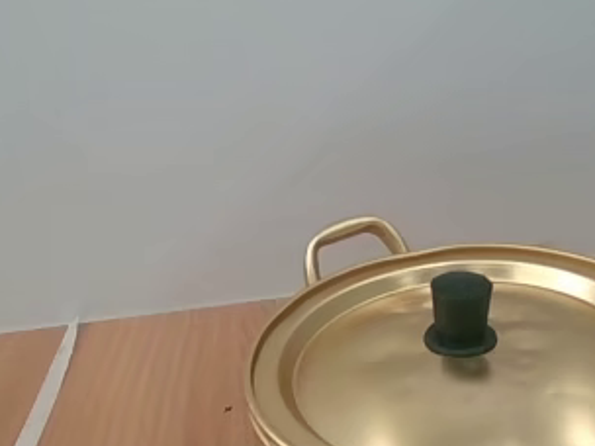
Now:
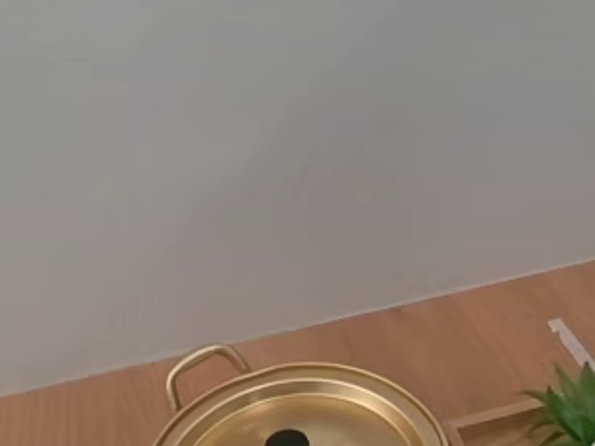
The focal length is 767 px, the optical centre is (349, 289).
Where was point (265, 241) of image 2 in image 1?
[434, 150]
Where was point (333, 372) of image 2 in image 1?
[524, 255]
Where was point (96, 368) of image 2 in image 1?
[227, 298]
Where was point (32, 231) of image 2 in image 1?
[174, 106]
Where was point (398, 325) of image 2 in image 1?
hidden
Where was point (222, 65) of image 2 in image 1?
out of view
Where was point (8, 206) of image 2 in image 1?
[152, 70]
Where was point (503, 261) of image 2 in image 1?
out of view
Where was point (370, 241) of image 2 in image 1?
[561, 165]
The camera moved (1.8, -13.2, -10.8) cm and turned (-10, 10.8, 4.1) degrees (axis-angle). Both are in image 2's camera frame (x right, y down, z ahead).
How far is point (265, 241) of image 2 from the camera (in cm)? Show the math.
In image 1: (434, 150)
Lens distortion: small
Corrected for the turn = (434, 150) rotated by (10, -10.8, -4.1) degrees = (274, 5)
Disparity in y = 5 - 241 = -236 px
Pixels from centre = 5 - 289 = -284 px
Depth = (focal length * move down - pixels from centre * move ahead) / disparity = (767 * (-13.2) - (-284) * (-10.8)) / (-236) = (-10124.4 - 3067.2) / (-236) = -13191.6 / (-236) = 55.9 cm
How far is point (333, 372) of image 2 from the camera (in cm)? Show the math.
In image 1: (524, 255)
Lens distortion: small
Corrected for the turn = (524, 255) rotated by (10, -10.8, -4.1) degrees = (371, 113)
Disparity in y = 113 - 372 = -259 px
Pixels from centre = 113 - 289 = -176 px
Depth = (focal length * move down - pixels from centre * move ahead) / disparity = (767 * (-13.2) - (-176) * (-10.8)) / (-259) = (-10124.4 - 1900.8) / (-259) = -12025.2 / (-259) = 46.4 cm
